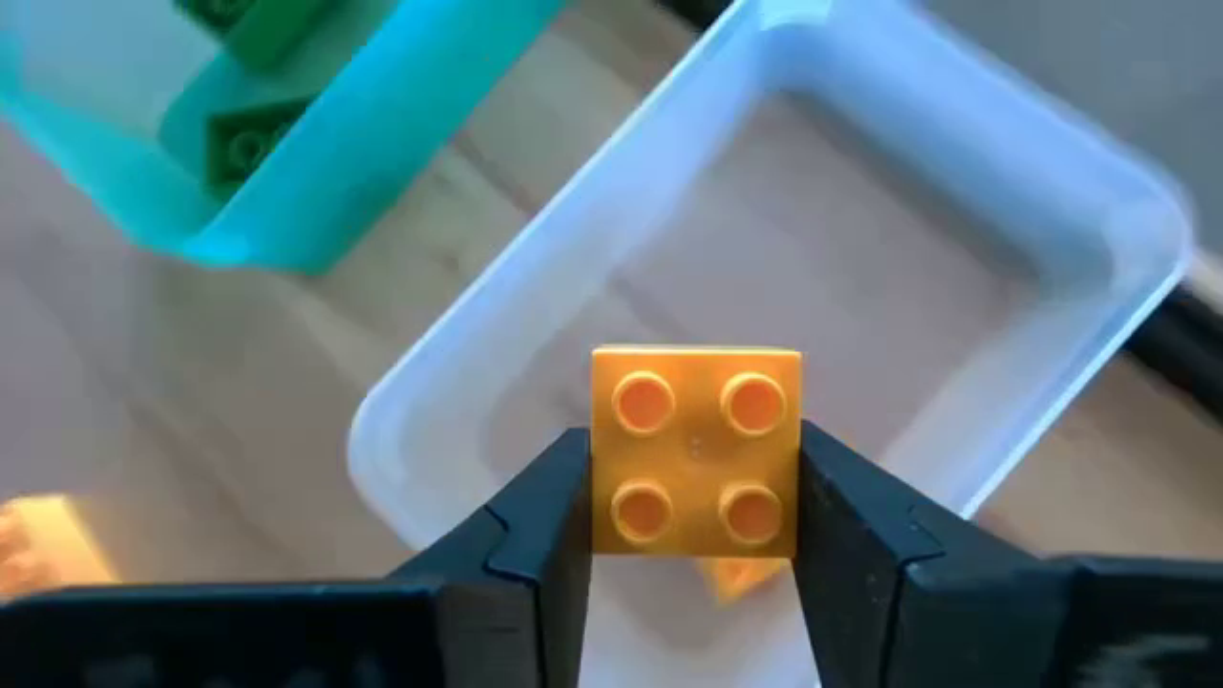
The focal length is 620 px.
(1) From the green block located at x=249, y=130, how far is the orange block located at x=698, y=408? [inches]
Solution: about 9.1 inches
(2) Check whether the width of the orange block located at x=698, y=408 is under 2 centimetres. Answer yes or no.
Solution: no
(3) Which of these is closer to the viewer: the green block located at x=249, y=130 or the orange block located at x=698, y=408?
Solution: the orange block
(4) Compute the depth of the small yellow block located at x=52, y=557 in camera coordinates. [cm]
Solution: about 21.2 centimetres
